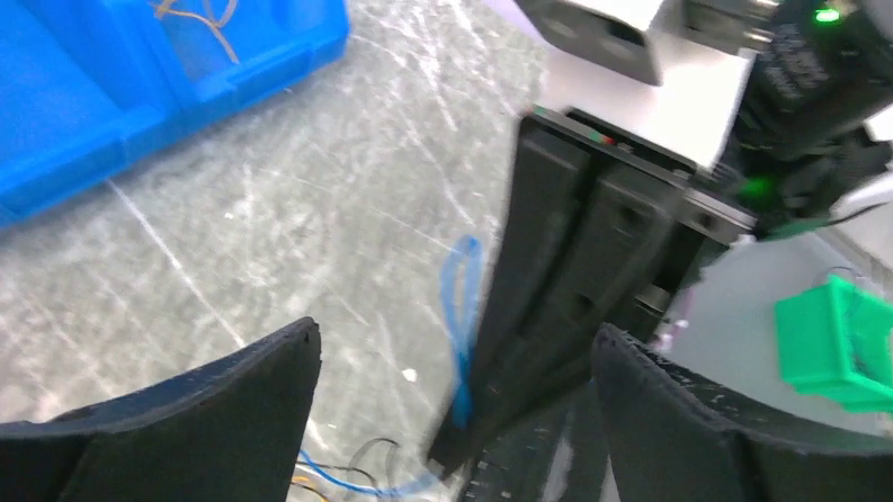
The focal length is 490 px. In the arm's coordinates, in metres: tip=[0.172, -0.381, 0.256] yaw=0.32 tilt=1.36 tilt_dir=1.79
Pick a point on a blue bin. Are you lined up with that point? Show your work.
Blue bin: at (121, 79)
Going straight down, the gripper lands at: (329, 427)
Gap right in the image ≈ -0.172 m
Gap up in the image ≈ 0.199 m
Image right, in the arm's axes = (cos(yaw), sin(yaw)) = (cos(0.32), sin(0.32)) = (0.949, 0.315)
Image up, in the arm's axes = (-sin(yaw), cos(yaw)) = (-0.315, 0.949)
Move = gap right · image right + gap up · image up = -0.172 · (0.949, 0.315) + 0.199 · (-0.315, 0.949) = (-0.226, 0.135) m
New position = tip + move = (0.172, -0.381) + (-0.226, 0.135) = (-0.054, -0.246) m
Length of the move = √((-0.226)² + 0.135²) = 0.263 m
Lined up (within 0.02 m)? 0.263 ≥ 0.02, so no
